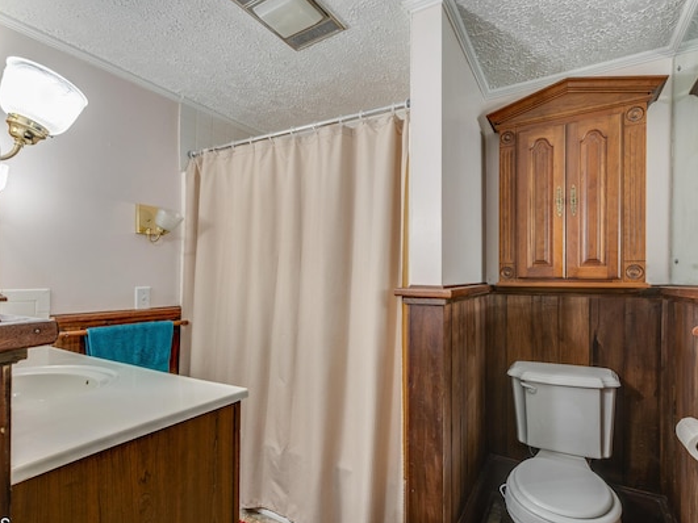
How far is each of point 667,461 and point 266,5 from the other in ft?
8.28

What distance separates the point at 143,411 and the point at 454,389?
3.42 feet

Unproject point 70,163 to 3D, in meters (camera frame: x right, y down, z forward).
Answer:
(-1.27, -0.45, 1.72)

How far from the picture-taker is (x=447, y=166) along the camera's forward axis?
1.37 meters

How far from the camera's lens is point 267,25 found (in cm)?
152

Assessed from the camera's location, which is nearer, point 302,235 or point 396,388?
point 396,388

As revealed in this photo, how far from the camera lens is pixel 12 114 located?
47.3 inches

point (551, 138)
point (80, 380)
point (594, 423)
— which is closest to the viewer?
point (80, 380)

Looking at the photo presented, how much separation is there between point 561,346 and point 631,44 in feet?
4.68

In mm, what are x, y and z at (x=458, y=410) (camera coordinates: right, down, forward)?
(442, 601, 1421)

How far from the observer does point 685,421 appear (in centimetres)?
90

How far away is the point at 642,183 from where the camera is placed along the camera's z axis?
158 cm

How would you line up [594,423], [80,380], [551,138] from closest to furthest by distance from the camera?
1. [80,380]
2. [594,423]
3. [551,138]

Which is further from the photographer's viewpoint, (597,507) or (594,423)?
(594,423)

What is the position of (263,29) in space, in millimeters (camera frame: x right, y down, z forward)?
(-356, -977, 1562)

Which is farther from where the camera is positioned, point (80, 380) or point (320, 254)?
point (320, 254)

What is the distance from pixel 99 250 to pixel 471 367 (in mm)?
1867

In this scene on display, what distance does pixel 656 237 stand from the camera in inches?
62.8

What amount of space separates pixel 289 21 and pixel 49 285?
153 centimetres

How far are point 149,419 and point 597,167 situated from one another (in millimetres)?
1978

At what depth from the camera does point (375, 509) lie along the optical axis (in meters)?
1.49

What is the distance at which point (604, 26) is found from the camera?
149 cm

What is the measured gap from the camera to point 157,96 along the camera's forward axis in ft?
6.78
